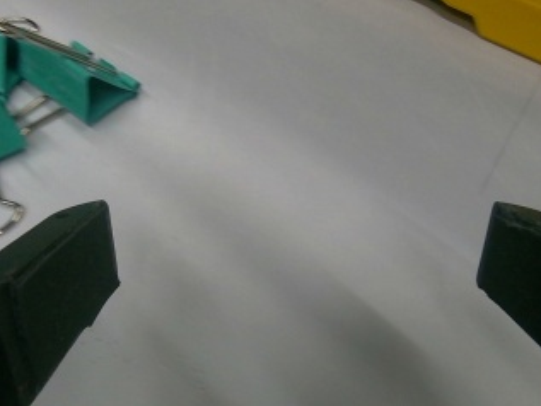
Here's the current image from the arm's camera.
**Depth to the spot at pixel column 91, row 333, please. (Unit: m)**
0.104 m

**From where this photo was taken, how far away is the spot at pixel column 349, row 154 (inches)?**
6.0 in

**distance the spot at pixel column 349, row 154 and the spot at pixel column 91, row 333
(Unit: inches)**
4.4 in

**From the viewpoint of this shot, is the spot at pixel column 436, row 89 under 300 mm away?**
yes

